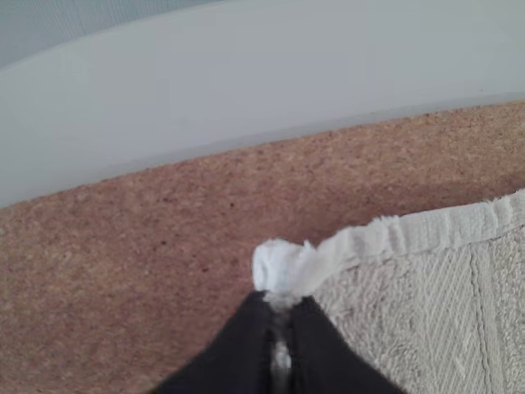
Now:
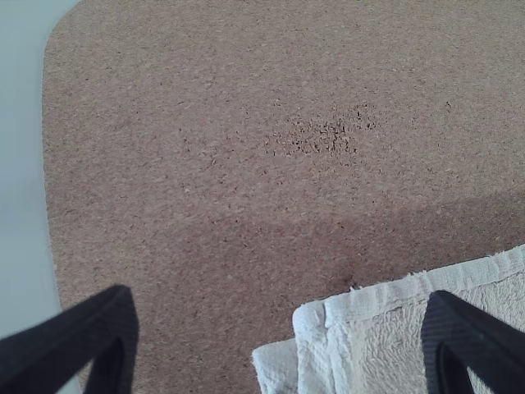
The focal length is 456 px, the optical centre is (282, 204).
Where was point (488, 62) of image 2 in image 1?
out of view
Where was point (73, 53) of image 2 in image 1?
out of view
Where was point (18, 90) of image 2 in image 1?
out of view
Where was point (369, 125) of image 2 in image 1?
out of view
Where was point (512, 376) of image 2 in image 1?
on the gripper
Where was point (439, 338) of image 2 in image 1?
on the gripper
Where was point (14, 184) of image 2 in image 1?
out of view
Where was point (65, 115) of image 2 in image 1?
out of view
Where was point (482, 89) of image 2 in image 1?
out of view
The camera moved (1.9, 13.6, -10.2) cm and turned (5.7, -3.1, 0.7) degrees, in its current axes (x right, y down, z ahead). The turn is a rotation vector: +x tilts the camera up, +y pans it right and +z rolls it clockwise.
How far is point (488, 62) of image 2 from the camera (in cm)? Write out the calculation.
Match in image 1: out of view, so can't triangulate
Depth: about 21.2 cm
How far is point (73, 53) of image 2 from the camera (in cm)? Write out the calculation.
Match in image 1: out of view, so can't triangulate
Depth: about 19.5 cm
